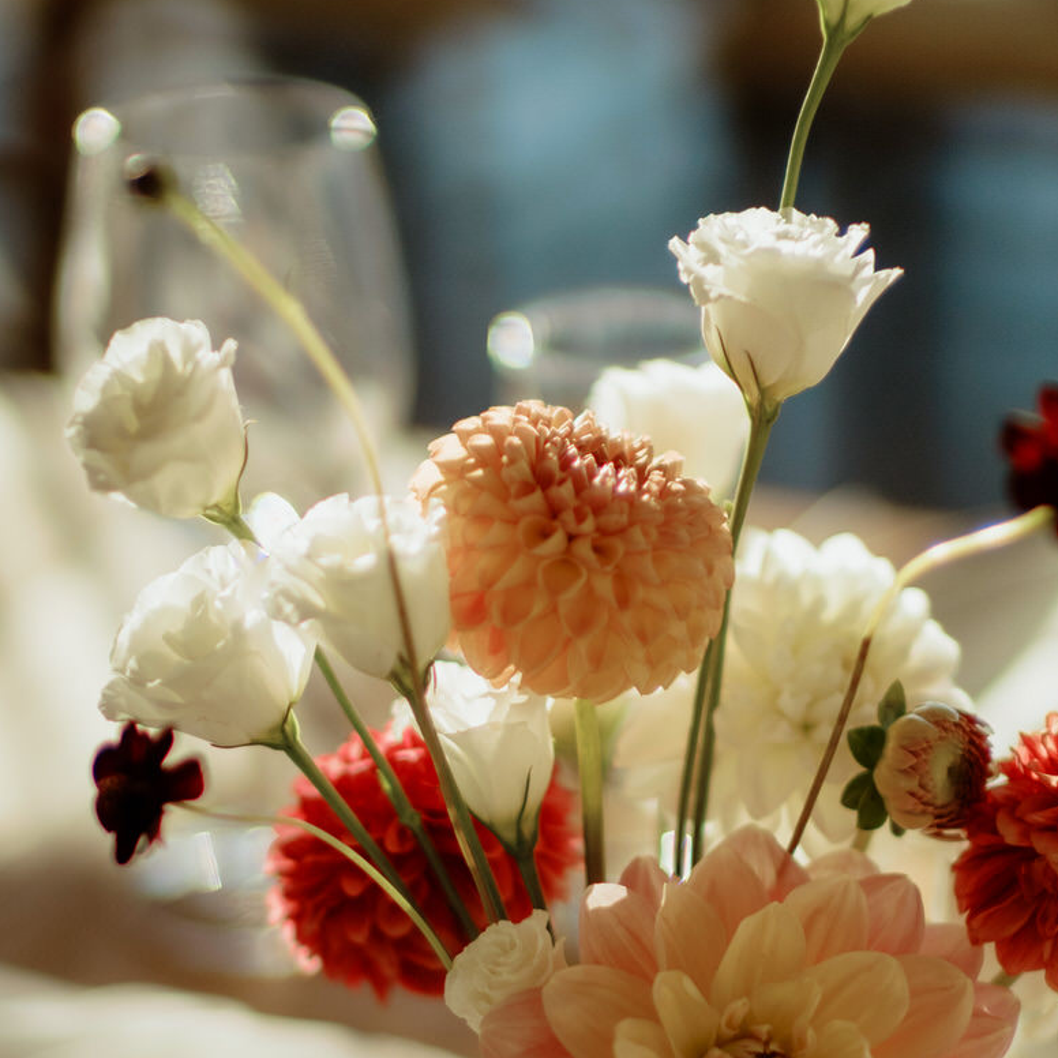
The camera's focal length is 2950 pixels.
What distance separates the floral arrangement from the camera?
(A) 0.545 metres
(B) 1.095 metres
(A) 0.545 metres
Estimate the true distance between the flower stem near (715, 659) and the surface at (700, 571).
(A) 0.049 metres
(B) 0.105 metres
(A) 0.049 metres
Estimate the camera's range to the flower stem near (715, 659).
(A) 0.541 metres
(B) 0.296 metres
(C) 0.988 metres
(A) 0.541 metres
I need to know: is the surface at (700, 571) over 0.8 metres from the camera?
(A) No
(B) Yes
(A) No
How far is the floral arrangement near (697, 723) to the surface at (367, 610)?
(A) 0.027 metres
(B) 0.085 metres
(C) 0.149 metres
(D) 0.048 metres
(B) 0.085 metres
